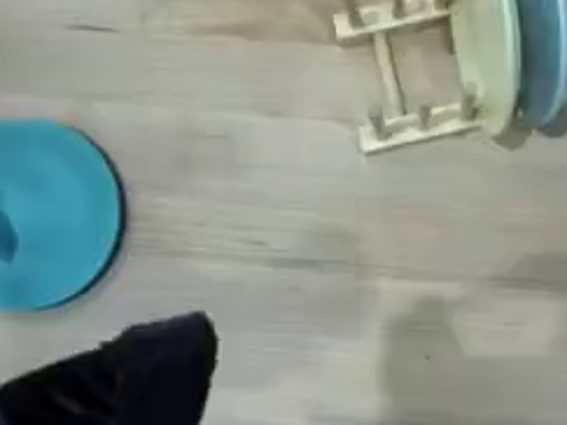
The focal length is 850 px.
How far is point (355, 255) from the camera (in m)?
0.51
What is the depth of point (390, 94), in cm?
50.7
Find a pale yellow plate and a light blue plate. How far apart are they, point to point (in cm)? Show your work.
Pale yellow plate: pixel (481, 1), depth ≈ 43.7 cm
Light blue plate: pixel (26, 180), depth ≈ 51.4 cm
Offset across the image ≈ 27.9 cm
Depth offset = 51.4 − 43.7 = 7.7 cm
Straight-line distance = √(offset across the image² + depth offset²) = √(27.9² + 7.7²) = 28.9 cm
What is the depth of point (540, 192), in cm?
50.6
